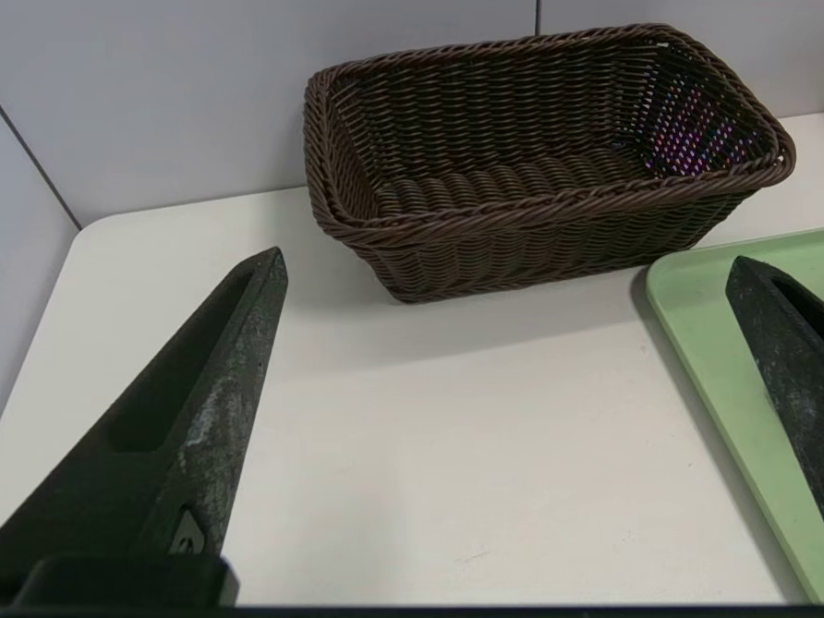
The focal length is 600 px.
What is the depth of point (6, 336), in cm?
40.1
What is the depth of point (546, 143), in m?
0.511
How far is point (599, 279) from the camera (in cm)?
42.9
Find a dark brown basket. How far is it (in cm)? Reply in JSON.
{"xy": [536, 159], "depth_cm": 51.5}
